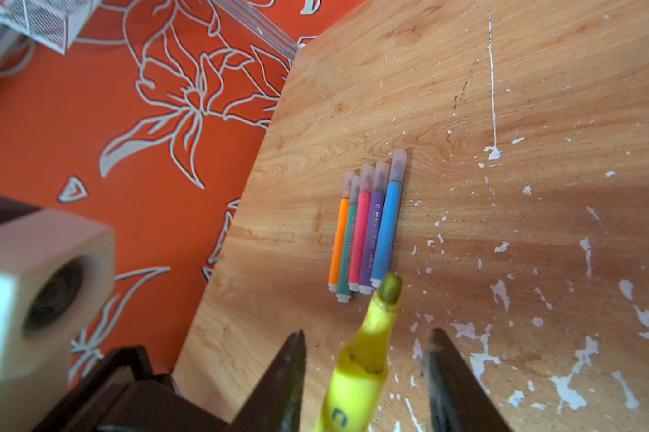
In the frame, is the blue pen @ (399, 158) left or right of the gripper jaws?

right

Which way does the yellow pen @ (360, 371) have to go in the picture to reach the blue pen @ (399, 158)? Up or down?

up

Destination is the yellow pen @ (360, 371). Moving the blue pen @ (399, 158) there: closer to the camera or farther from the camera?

closer

